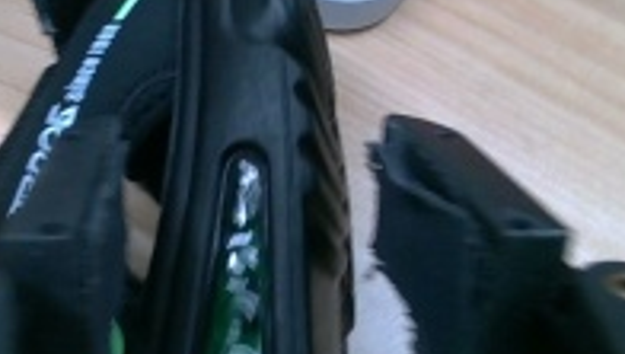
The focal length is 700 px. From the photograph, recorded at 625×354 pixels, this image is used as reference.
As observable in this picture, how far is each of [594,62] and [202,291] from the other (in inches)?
7.05

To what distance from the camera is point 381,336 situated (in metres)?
0.174

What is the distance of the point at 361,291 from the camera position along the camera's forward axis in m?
0.178

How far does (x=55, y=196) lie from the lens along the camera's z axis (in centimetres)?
7.5

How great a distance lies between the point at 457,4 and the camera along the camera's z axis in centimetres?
23.1

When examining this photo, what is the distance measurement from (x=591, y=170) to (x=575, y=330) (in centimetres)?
14.4

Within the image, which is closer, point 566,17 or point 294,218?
point 294,218

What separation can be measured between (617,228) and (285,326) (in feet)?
0.465

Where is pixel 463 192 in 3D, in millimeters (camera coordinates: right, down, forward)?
(16, 2, 82)

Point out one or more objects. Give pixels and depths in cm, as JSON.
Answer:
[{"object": "tilted sandal", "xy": [243, 202], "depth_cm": 9.1}]

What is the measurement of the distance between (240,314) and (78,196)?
0.080 feet

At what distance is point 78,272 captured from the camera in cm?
6.8

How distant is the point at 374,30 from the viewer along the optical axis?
221 millimetres

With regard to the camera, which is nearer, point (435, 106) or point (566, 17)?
point (435, 106)

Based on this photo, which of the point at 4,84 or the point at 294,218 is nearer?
the point at 294,218

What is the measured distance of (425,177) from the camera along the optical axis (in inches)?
3.57

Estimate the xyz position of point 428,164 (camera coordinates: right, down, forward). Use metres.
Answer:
(0.014, -0.002, 0.089)

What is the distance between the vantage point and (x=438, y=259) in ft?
0.281
